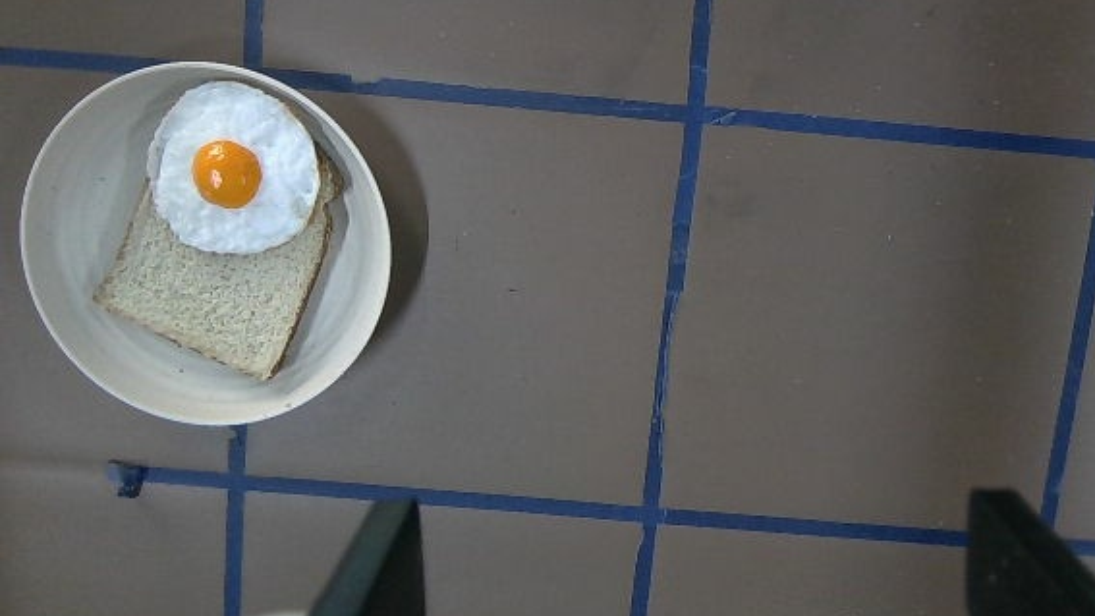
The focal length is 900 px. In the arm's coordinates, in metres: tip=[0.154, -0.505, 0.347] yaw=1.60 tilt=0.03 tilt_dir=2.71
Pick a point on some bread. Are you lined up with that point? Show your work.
Bread: pixel (228, 306)
Where the gripper would land: (636, 241)
Offset right in the picture ≈ -0.225 m
Offset up in the picture ≈ -0.027 m
Picture right, in the arm's axes = (cos(yaw), sin(yaw)) = (cos(1.60), sin(1.60)) = (-0.029, 1.000)
Picture up, in the arm's axes = (-sin(yaw), cos(yaw)) = (-1.000, -0.029)
Move = offset right × picture right + offset up × picture up = -0.225 × (-0.029, 1.000) + (-0.027) × (-1.000, -0.029) = (0.034, -0.224) m
Goal = tip + move = (0.154, -0.505) + (0.034, -0.224) = (0.188, -0.729) m
Length of the move = √(0.034² + (-0.224)²) = 0.227 m
Lined up (within 0.02 m)? 0.227 ≥ 0.02, so no
